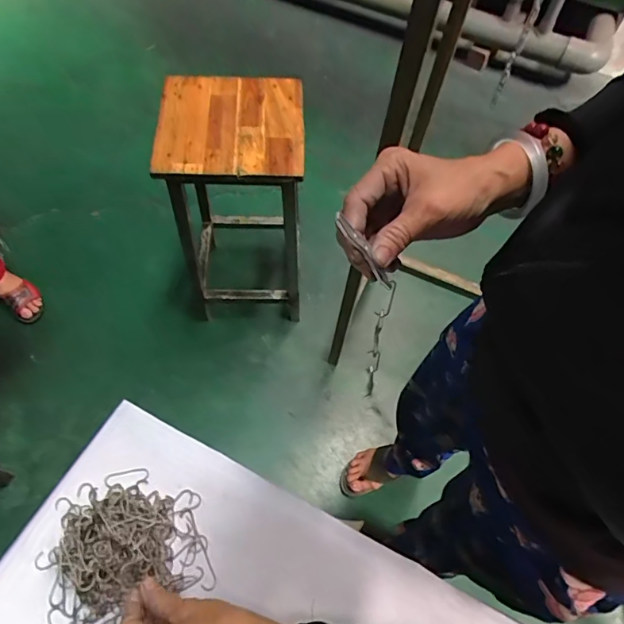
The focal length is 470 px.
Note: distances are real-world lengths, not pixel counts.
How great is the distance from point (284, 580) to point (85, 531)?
0.629 ft

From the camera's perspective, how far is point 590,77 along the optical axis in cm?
214.6

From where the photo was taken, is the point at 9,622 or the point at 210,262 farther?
the point at 210,262

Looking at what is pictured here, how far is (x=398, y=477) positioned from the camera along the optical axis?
3.949ft

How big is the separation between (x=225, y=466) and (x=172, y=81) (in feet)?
2.764

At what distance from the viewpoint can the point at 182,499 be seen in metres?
0.470

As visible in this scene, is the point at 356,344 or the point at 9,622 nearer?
the point at 9,622

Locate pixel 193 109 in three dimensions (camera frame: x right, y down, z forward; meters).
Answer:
(-0.258, -0.439, 1.025)

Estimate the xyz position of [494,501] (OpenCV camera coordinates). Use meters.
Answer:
(0.174, 0.180, 0.449)

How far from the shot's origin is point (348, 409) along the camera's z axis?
135.8 centimetres

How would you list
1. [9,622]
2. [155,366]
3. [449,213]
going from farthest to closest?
[155,366]
[9,622]
[449,213]

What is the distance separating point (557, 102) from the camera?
7.086 ft

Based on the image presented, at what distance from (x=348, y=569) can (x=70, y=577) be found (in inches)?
10.00

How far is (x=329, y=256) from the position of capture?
150.5cm

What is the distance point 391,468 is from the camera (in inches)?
47.78

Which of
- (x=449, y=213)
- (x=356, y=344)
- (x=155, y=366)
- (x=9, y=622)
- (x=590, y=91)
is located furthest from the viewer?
(x=590, y=91)

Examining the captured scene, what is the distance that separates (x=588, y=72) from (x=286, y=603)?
2526mm

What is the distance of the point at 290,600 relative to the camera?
435 mm

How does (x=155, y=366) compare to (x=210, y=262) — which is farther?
(x=210, y=262)

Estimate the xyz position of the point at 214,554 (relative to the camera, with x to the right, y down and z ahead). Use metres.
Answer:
(-0.093, 0.232, 0.452)

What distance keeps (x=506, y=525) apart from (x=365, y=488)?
808 mm

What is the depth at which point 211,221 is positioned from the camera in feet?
4.693

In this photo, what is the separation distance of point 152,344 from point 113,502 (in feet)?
2.886
